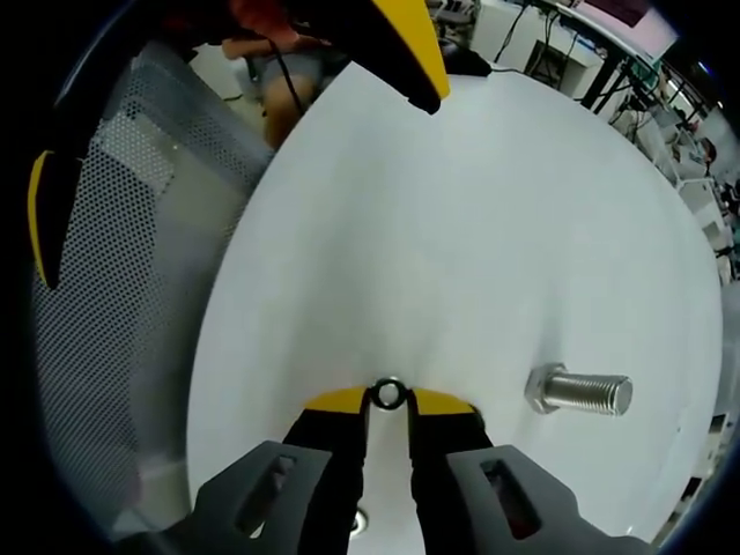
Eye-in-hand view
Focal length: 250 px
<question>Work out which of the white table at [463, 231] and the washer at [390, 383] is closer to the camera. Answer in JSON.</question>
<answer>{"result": "washer"}</answer>
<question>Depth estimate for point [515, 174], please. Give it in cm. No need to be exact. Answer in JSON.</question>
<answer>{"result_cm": 16}</answer>
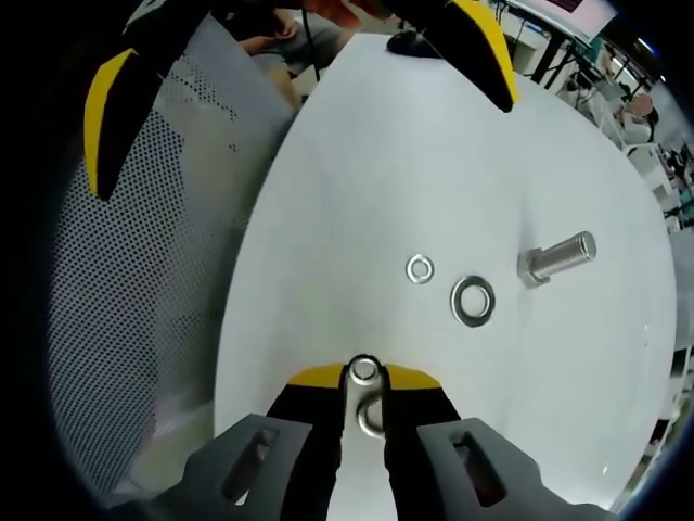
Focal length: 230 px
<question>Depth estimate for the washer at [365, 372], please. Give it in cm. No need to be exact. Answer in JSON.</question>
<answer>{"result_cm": 13}</answer>
